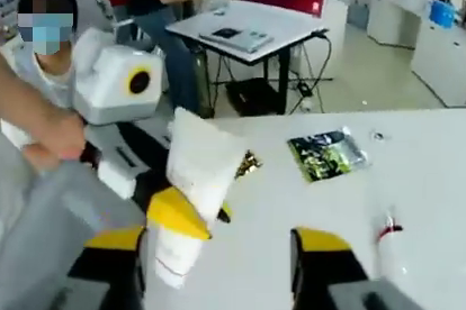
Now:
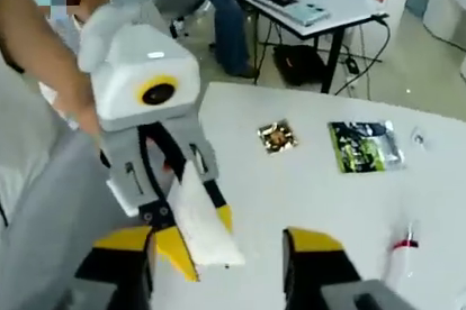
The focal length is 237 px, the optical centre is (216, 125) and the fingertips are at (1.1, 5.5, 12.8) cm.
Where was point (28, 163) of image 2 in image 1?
[5, 212]
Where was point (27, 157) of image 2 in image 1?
[4, 203]
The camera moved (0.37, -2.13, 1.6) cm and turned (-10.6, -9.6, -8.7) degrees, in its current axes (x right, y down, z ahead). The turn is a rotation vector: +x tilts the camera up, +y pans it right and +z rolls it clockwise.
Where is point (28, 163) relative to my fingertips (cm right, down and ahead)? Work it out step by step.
In image 1: (5, 212)
Lens distortion: too large to triangulate
Depth ≈ 22.2 cm
Right of the camera ≈ -23.3 cm
Down from the camera ≈ 4.8 cm
Offset = (right, down, depth) − fingertips = (-23.3, 4.8, 22.2) − (1.1, 5.5, 12.8) = (-24.4, -0.7, 9.4) cm
Between the fingers? no
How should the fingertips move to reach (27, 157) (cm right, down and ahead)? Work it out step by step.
In image 1: (4, 203)
Lens distortion: too large to triangulate
Depth ≈ 22.1 cm
Right of the camera ≈ -23.3 cm
Down from the camera ≈ 4.1 cm
Offset = (right, down, depth) − fingertips = (-23.3, 4.1, 22.1) − (1.1, 5.5, 12.8) = (-24.4, -1.4, 9.3) cm
Between the fingers? no
